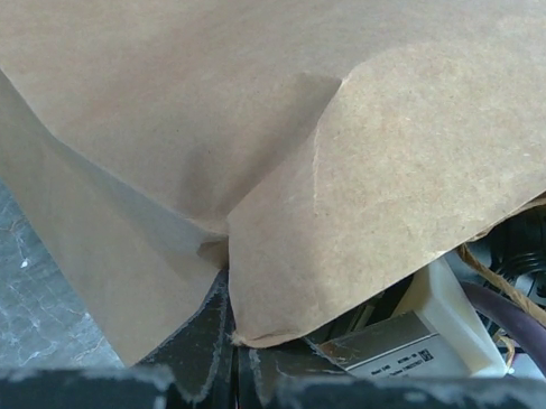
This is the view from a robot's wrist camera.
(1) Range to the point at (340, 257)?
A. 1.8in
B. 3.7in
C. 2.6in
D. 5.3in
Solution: B.
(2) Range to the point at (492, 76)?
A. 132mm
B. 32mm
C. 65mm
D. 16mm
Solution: A.
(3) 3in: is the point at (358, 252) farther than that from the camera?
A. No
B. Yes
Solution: B.
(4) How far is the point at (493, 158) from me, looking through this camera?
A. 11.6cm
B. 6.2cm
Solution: A.
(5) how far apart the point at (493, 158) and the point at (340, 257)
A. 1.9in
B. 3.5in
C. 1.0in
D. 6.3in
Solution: A.
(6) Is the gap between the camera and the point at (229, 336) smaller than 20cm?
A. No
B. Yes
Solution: B.
